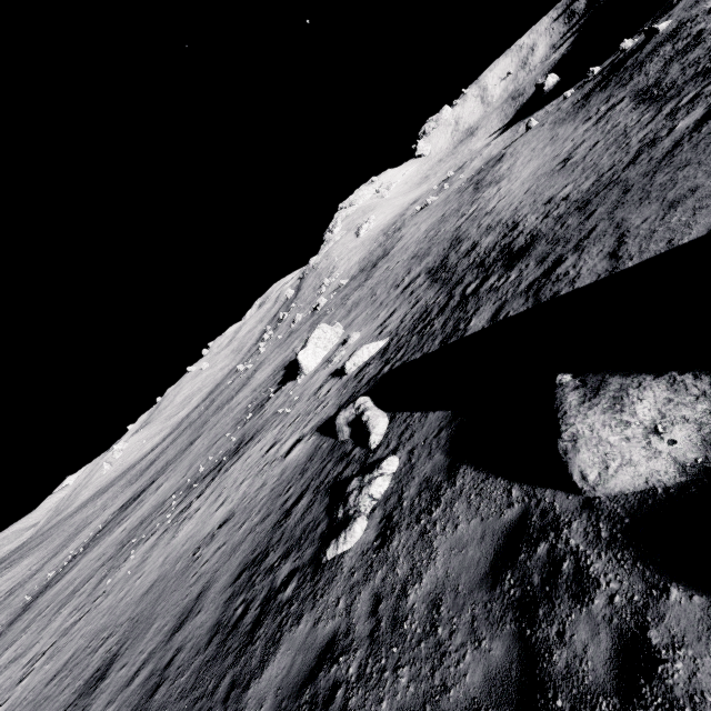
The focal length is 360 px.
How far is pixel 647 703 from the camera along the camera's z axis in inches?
125

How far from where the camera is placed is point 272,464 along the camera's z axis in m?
18.0

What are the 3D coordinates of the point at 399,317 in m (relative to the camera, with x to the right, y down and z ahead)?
(2.87, -2.50, 23.23)

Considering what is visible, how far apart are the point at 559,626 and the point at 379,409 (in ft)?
30.6

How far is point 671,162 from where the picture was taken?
1177 centimetres

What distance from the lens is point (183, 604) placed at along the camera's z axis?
12.7 meters

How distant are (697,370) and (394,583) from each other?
18.9 feet

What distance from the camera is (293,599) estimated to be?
27.3ft

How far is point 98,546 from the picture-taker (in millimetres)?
32750

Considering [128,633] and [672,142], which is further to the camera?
[128,633]

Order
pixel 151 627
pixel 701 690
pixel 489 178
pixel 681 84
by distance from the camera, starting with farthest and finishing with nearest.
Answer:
pixel 489 178 > pixel 681 84 > pixel 151 627 > pixel 701 690

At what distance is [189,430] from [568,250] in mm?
58849

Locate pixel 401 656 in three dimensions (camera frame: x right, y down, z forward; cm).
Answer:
(69, 452, 534)

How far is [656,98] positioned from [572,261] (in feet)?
60.6

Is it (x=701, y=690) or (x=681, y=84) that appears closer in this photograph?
(x=701, y=690)

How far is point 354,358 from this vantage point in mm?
21125

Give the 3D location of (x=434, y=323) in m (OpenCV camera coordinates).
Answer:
(3.78, -1.51, 16.94)

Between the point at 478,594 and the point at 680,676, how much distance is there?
7.77ft

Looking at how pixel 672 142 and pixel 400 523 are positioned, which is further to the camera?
pixel 672 142

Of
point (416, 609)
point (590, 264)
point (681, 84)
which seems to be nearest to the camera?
point (416, 609)

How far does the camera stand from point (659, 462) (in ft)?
14.9

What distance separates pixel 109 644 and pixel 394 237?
67.8 meters

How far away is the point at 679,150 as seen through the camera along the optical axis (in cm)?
1214
